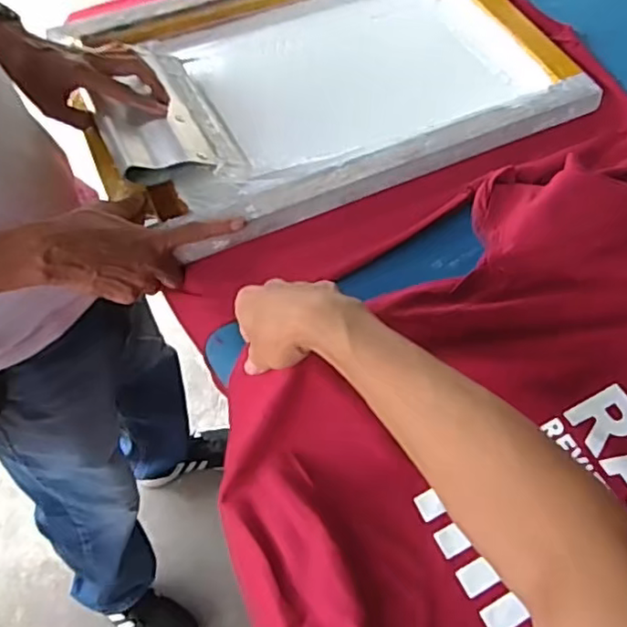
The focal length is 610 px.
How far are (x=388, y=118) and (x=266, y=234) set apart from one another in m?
0.256

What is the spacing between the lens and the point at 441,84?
84.3 centimetres

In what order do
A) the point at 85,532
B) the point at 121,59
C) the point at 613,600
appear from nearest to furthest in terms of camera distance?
the point at 613,600 < the point at 121,59 < the point at 85,532

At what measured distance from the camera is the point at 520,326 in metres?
0.586

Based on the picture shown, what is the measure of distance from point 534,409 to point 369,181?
33.1 centimetres

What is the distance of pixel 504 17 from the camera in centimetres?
86.3

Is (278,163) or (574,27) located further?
(574,27)

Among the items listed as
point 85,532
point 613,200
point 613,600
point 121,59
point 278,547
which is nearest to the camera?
point 613,600

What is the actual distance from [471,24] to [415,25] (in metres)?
0.083

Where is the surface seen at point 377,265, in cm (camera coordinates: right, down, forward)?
(7.8, -5.5, 69.9)

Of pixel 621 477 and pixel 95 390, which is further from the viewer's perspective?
pixel 95 390

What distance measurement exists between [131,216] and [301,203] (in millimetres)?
178

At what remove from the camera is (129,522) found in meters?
1.052

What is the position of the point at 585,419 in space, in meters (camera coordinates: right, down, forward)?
(0.264, 0.103, 0.545)

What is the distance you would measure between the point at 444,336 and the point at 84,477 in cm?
61.8

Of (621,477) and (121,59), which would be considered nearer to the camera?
(621,477)

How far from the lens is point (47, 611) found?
138.6 cm

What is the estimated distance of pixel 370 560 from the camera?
49.4 centimetres

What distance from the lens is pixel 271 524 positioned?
51.3cm

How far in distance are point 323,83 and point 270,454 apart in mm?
564

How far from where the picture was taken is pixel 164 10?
94.5 centimetres

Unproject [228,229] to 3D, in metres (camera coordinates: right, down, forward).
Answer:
(-0.083, -0.089, 0.688)

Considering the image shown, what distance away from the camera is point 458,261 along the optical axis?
2.183 feet
